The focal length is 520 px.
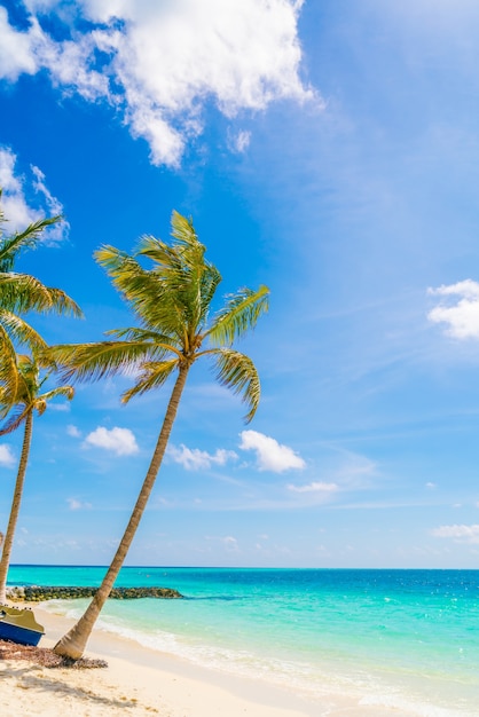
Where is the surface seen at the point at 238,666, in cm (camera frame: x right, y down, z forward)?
(-2, 855, 1452)

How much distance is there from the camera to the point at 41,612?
28.1 m

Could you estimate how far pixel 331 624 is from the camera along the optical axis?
1072 inches

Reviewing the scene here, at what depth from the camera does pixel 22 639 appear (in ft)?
36.0

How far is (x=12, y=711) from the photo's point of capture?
23.4ft

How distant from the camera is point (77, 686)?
897cm

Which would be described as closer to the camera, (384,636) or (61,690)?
(61,690)

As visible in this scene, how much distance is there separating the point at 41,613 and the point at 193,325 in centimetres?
2309

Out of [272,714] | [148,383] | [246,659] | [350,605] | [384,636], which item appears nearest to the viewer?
[272,714]

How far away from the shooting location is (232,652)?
55.7 ft

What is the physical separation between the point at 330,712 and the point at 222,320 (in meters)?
8.12

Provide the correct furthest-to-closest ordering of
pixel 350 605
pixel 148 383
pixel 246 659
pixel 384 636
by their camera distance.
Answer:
pixel 350 605 → pixel 384 636 → pixel 246 659 → pixel 148 383

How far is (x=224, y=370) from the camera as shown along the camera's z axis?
11844 millimetres

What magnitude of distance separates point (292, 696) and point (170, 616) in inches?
778

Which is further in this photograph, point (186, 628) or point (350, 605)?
point (350, 605)

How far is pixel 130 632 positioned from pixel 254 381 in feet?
48.7

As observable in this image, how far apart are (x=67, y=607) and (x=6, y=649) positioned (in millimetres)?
25105

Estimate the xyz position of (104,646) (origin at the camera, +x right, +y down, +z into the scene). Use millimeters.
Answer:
(-4223, 9039, 16391)

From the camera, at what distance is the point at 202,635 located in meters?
21.2

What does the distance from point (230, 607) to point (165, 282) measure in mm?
32513

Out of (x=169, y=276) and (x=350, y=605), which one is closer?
(x=169, y=276)

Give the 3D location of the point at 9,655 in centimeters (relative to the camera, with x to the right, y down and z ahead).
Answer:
(-446, 577, 1014)

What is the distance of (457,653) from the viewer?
19422mm
